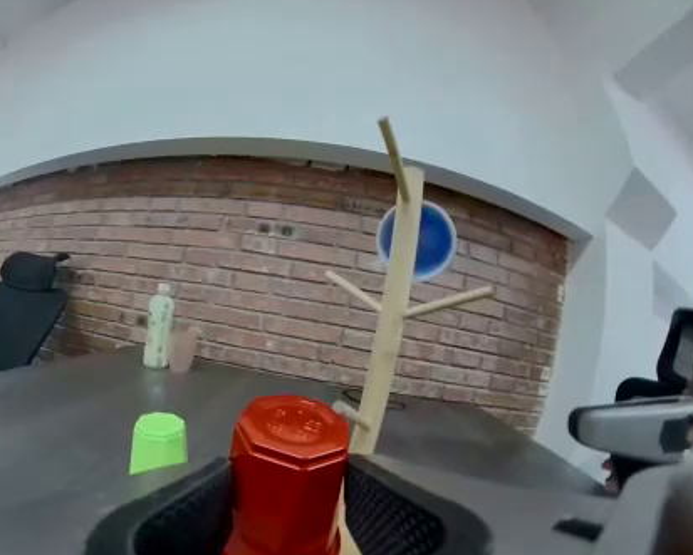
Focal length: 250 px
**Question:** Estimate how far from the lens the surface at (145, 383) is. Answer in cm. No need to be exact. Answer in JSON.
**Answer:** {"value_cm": 39}

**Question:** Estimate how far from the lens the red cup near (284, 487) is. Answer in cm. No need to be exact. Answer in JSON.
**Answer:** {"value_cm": 7}

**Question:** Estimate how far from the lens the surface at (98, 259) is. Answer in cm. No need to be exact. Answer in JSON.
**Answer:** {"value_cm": 68}

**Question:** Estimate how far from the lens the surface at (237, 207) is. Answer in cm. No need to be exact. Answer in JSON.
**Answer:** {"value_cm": 77}

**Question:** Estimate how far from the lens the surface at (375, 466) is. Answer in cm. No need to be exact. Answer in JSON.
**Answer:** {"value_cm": 7}

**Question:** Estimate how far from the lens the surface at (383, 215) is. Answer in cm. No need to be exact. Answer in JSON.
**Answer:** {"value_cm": 83}

